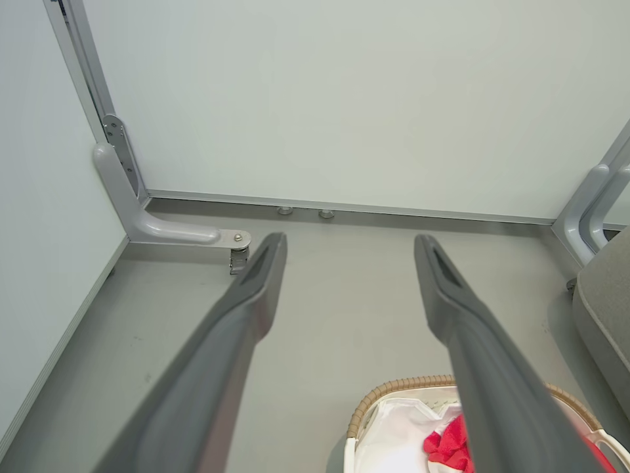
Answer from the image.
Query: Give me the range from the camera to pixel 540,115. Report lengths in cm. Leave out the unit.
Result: 54.6
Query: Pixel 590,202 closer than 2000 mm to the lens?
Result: Yes.
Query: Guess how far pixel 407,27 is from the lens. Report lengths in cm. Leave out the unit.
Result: 45.8
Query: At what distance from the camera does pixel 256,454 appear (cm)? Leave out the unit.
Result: 43.4
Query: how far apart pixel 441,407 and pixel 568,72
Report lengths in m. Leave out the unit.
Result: 0.571
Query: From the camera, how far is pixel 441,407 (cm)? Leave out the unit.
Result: 38.0
